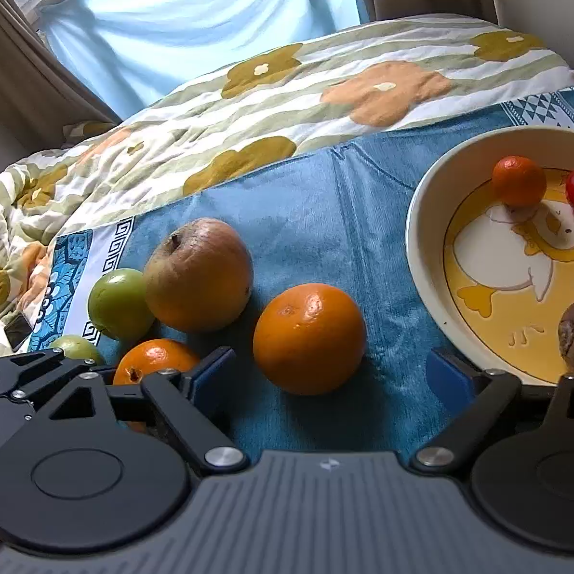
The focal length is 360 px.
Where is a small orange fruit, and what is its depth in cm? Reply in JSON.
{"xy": [311, 331], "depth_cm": 16.5}
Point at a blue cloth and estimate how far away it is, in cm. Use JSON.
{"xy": [137, 35], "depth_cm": 114.6}
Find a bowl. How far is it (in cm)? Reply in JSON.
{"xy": [496, 274], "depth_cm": 19.5}
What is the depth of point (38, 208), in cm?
85.9
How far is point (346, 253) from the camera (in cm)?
24.2
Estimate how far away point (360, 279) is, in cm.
22.6
